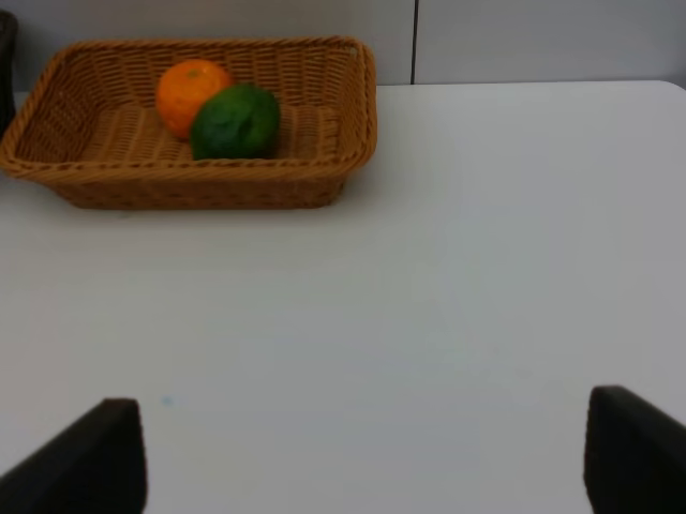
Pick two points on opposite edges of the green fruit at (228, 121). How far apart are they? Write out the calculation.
Actual size ≈ 7.0 cm
Opposite edges: (193, 122), (278, 120)
Size in pixels = √((278 − 193)² + (122 − 120)²) = 85 px
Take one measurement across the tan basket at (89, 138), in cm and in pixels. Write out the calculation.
Actual size ≈ 29.7 cm
Opposite edges: (13, 123), (375, 123)
Size in pixels = 375 − 13 = 362 px
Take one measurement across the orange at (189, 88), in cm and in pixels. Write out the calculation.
Actual size ≈ 6.9 cm
Opposite edges: (163, 121), (211, 62)
Size in pixels = √((211 − 163)² + (121 − 62)²) = 76 px
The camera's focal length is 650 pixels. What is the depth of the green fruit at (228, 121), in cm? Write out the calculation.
Depth = focal length × actual size / size in pixels = 650 × 7.0 / 85 = 53.5 cm
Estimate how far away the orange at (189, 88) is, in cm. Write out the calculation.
Depth = focal length × actual size / size in pixels = 650 × 6.9 / 76 = 59.0 cm
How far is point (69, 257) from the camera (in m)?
0.522
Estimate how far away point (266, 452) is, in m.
0.403
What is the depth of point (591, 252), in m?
0.509
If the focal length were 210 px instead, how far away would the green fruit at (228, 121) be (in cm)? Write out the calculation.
Depth = focal length × actual size / size in pixels = 210 × 7.0 / 85 = 17.3 cm
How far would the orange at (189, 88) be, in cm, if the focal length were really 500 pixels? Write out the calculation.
Depth = focal length × actual size / size in pixels = 500 × 6.9 / 76 = 45.4 cm
